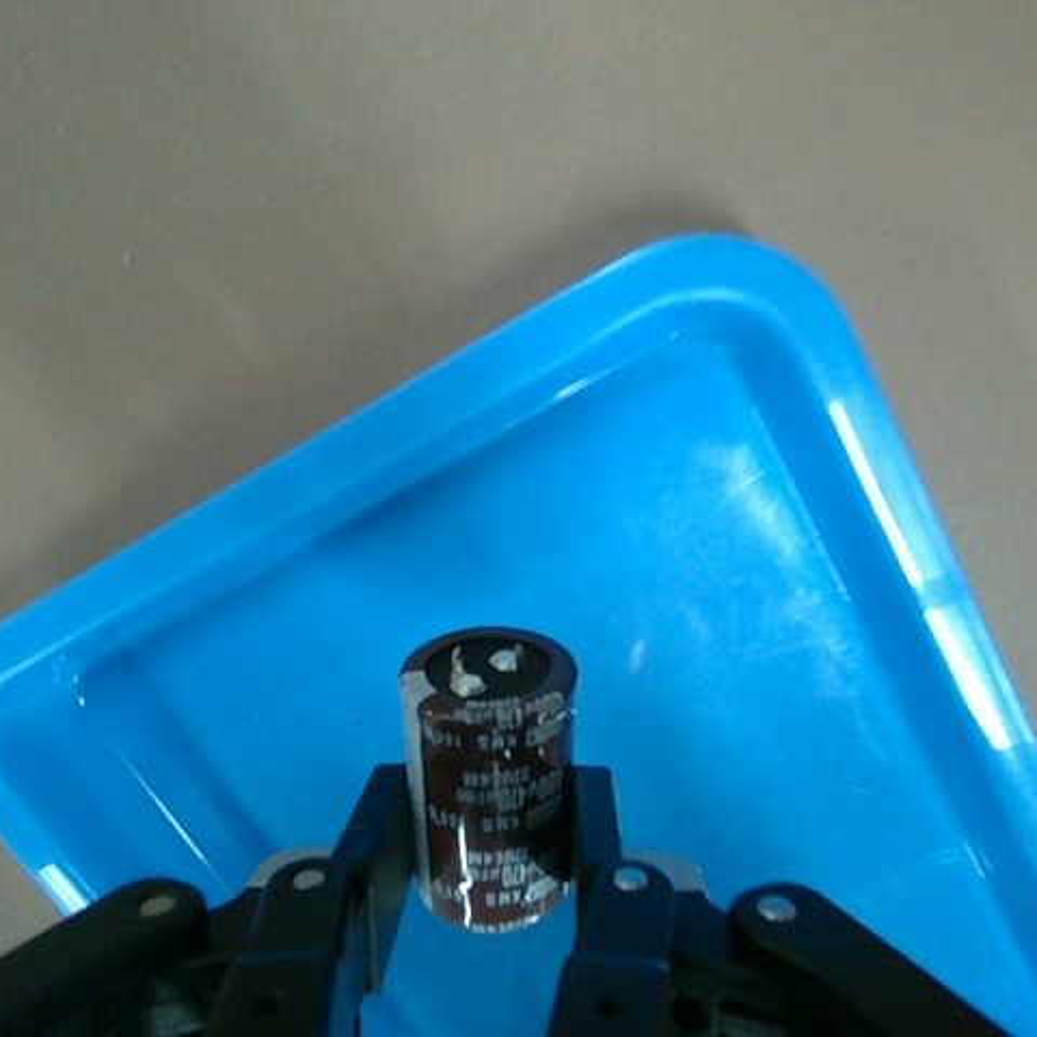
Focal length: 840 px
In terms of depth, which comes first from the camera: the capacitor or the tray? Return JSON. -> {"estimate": "capacitor"}
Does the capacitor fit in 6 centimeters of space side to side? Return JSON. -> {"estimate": true}
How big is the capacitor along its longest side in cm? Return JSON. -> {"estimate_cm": 5.2}
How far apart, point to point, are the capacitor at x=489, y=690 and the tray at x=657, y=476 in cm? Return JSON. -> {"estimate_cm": 10.1}
